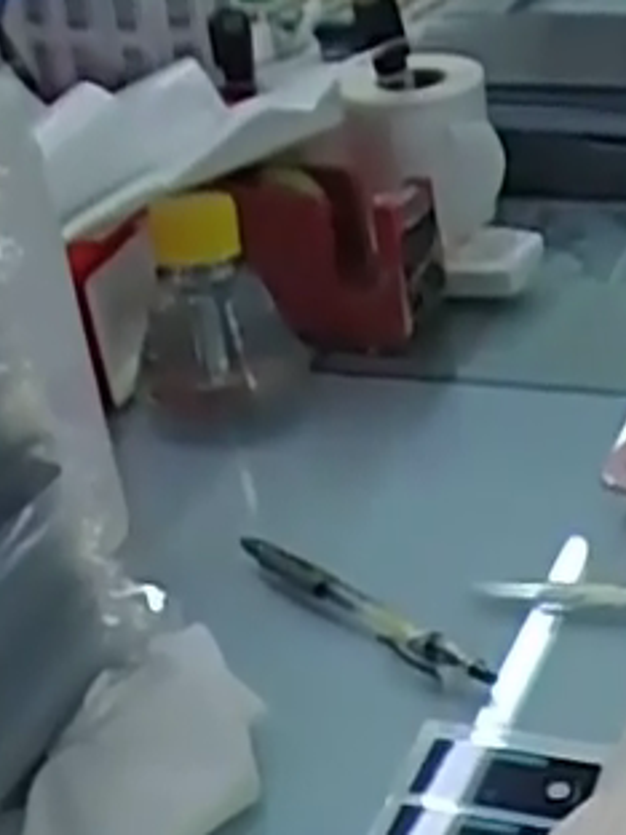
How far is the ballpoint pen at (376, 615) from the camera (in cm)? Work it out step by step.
Edges: (240, 537), (487, 686)
Physical size across the line of sight ≈ 11.2 cm
Size in the image = √((487 - 240)² + (686 - 537)²) = 288 px
Focal length ≈ 1560 px
Distance from the camera = focal length · physical size / size in the image = 1560 · 11.2 / 288 = 60.7 cm
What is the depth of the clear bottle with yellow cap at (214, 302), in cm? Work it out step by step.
Edges: (215, 190), (215, 441)
Physical size across the line of sight ≈ 12.5 cm
Size in the image = 441 - 190 = 251 px
Distance from the camera = focal length · physical size / size in the image = 1560 · 12.5 / 251 = 77.7 cm
